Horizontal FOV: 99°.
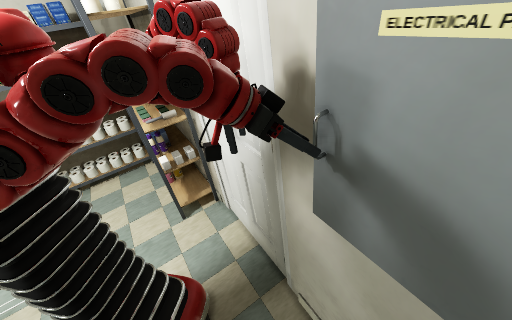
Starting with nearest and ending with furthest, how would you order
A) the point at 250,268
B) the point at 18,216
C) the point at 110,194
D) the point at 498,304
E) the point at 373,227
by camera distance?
1. the point at 498,304
2. the point at 373,227
3. the point at 18,216
4. the point at 250,268
5. the point at 110,194

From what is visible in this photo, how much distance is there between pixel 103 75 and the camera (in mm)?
214

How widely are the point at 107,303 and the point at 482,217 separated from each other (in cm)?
125.2

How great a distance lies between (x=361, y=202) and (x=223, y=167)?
126.8 centimetres

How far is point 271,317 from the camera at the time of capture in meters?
1.275

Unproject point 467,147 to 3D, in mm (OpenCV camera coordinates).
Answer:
(226, -13, 237)

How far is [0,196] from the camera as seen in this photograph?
0.844ft

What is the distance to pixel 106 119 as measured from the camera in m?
2.632

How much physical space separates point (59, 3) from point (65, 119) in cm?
243.9

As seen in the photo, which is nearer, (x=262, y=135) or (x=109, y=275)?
(x=262, y=135)

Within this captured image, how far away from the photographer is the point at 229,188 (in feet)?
5.638

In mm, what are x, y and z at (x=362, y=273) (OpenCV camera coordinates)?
(321, 342, 668)

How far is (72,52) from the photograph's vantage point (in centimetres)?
20.7

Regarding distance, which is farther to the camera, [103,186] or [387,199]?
[103,186]

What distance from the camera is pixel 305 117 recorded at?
23.03 inches

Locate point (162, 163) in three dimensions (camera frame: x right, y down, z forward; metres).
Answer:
(-0.716, 0.027, 1.695)

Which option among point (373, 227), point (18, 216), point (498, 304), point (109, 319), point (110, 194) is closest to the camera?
point (498, 304)

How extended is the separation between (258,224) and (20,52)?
4.344ft

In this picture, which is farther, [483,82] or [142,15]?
[142,15]

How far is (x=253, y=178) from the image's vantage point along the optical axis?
1175 millimetres

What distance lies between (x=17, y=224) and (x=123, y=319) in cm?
61.3

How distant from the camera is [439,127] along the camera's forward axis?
251 mm

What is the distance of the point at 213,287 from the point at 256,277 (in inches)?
11.38
